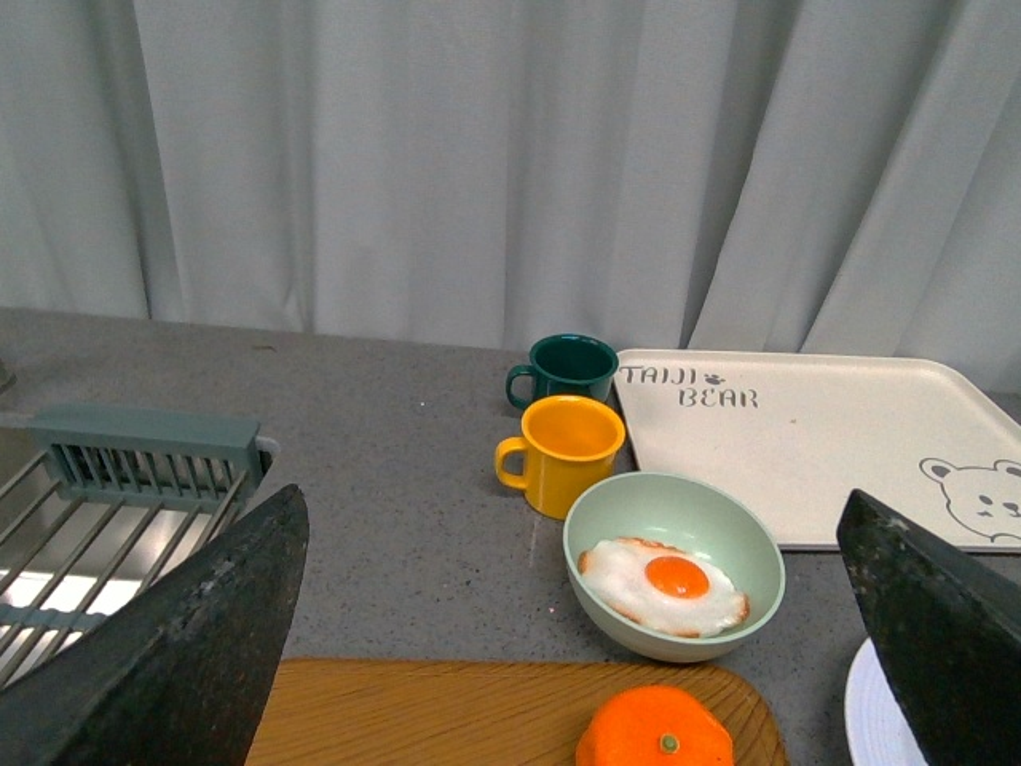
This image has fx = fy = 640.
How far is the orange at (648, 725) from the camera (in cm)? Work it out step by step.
Physical size ≈ 6.1 cm
Opposite edges: (589, 725), (723, 725)
Size in pixels = 723 - 589 = 134 px
Depth = focal length * physical size / size in pixels = 640 * 6.1 / 134 = 29.1 cm
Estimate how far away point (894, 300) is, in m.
0.633
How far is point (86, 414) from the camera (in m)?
0.551
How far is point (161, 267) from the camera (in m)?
0.693
